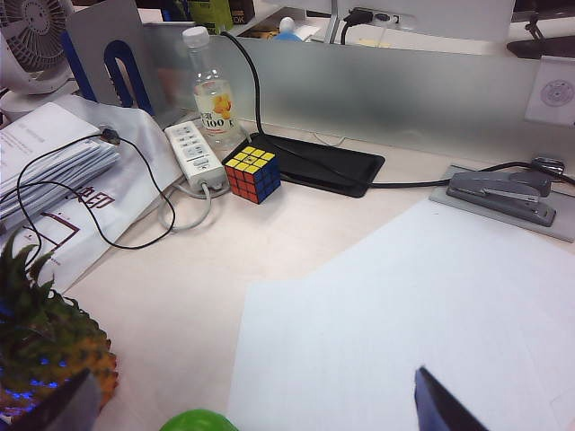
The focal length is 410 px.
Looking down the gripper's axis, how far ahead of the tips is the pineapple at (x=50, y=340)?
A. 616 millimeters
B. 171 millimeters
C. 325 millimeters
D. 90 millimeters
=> B
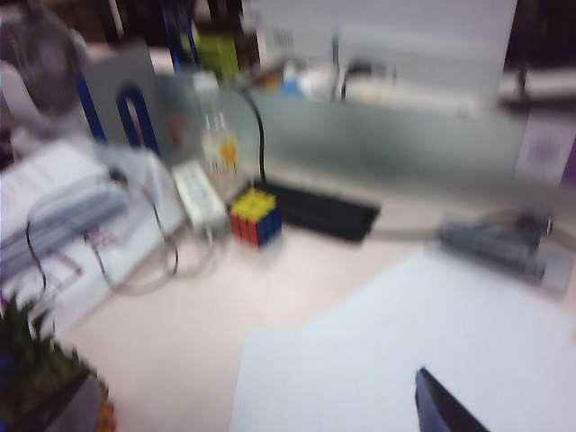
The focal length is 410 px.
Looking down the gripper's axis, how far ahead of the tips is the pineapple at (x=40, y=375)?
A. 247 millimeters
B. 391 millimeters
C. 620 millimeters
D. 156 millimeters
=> D
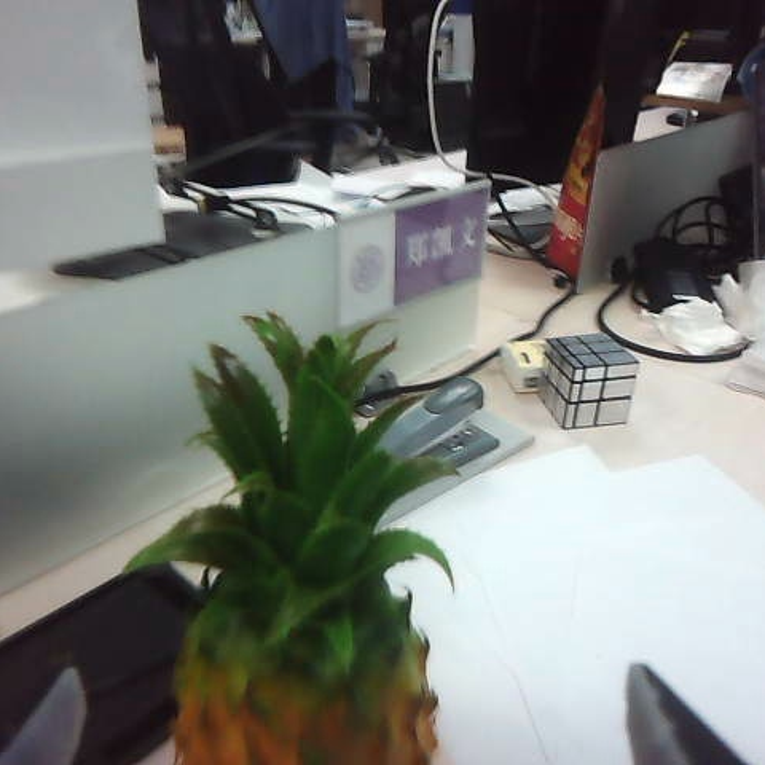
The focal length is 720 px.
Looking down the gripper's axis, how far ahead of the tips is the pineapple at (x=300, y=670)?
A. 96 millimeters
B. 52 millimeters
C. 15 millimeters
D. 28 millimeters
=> A
